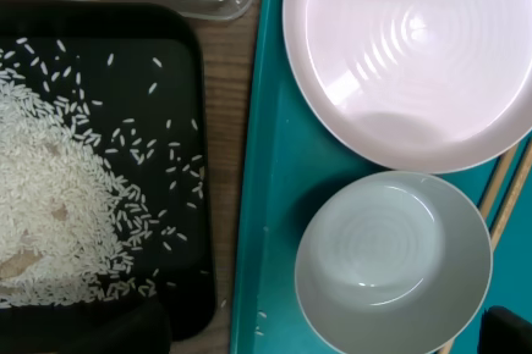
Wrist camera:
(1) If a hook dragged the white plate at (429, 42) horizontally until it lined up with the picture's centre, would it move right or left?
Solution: left
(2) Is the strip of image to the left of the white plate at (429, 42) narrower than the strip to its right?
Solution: no
